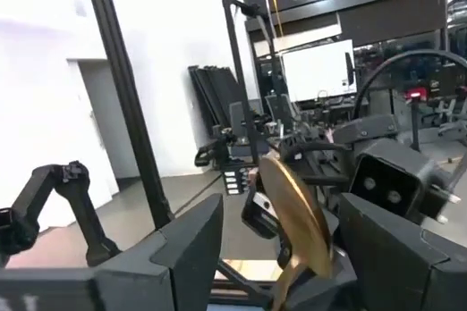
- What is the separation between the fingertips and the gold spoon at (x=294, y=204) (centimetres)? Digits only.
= 2.3
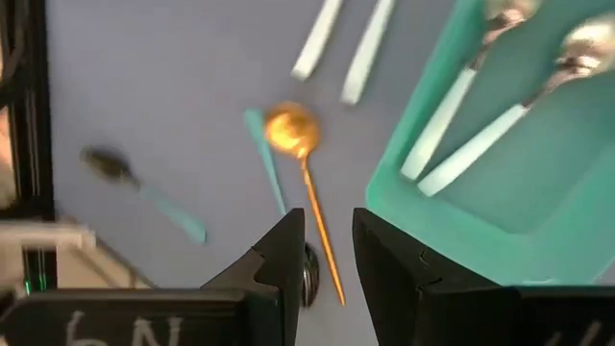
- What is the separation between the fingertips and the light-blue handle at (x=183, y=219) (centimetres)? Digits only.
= 33.2
